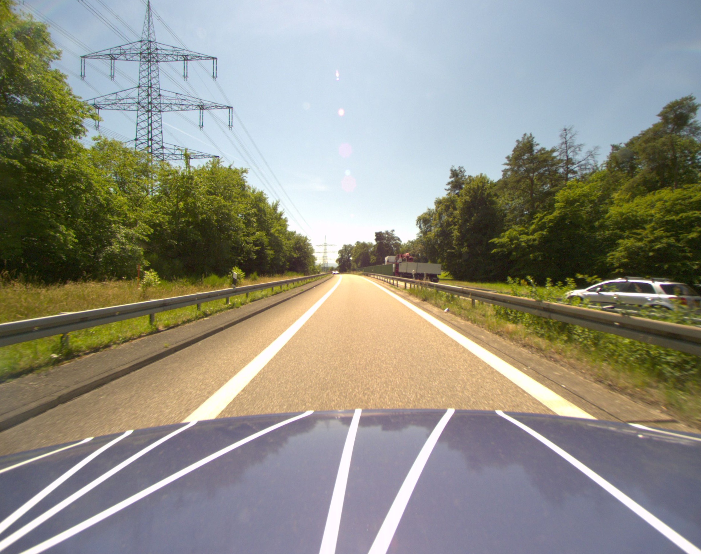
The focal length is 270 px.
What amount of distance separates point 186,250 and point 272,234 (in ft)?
42.7

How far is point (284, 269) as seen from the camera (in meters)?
45.7

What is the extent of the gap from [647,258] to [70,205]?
1521 inches

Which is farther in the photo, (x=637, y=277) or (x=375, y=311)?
(x=637, y=277)

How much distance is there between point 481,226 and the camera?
3448 centimetres

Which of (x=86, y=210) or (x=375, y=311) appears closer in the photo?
(x=375, y=311)

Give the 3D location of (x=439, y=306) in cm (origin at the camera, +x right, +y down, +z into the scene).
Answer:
(335, 112, 1026)

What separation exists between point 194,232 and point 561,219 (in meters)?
34.5

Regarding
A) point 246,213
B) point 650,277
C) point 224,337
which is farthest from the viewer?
point 246,213

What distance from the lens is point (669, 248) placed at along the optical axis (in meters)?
20.6

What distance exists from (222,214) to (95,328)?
20.3m

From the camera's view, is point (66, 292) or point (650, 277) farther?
point (650, 277)

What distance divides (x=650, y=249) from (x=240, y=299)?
98.9 feet

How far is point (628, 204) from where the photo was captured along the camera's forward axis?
24.2m

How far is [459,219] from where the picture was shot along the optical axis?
3822 centimetres

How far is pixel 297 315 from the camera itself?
10.2 meters

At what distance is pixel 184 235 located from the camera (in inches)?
840

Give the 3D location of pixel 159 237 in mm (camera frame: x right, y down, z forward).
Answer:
(-13732, -2876, 20062)

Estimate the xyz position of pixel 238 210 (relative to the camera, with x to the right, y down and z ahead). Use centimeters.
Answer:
(-1061, -631, 2622)

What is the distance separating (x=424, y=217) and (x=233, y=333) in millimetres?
43489

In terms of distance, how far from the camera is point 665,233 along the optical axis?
2117 centimetres

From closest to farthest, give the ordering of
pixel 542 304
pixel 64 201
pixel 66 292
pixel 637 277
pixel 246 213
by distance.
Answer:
pixel 542 304
pixel 66 292
pixel 64 201
pixel 637 277
pixel 246 213

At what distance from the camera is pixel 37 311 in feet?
24.1
